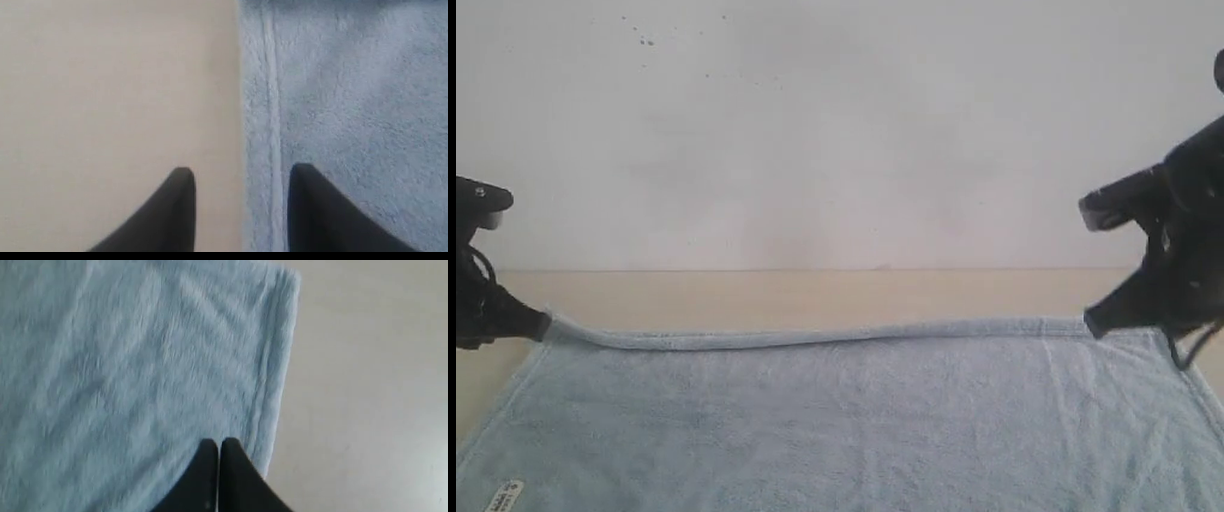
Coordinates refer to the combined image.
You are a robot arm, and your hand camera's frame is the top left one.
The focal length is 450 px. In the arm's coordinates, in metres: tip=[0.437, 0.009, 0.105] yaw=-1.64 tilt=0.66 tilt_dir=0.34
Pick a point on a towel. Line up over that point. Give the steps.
Towel: at (389, 128)
Going straight down, the gripper lands at: (316, 214)
Offset right in the image ≈ 0.041 m
Offset up in the image ≈ 0.045 m
Image right, in the arm's axes = (cos(yaw), sin(yaw)) = (cos(-1.64), sin(-1.64)) = (-0.069, -0.998)
Image up, in the arm's axes = (-sin(yaw), cos(yaw)) = (0.998, -0.069)
Move = offset right * image right + offset up * image up = 0.041 * (-0.069, -0.998) + 0.045 * (0.998, -0.069) = (0.042, -0.044) m
New position = tip + move = (0.437, 0.009) + (0.042, -0.044) = (0.479, -0.035) m
Length of the move = sqrt(0.042^2 + (-0.044)^2) = 0.061 m
Lined up before moving (within 0.02 m)? 0.061 >= 0.02, so no
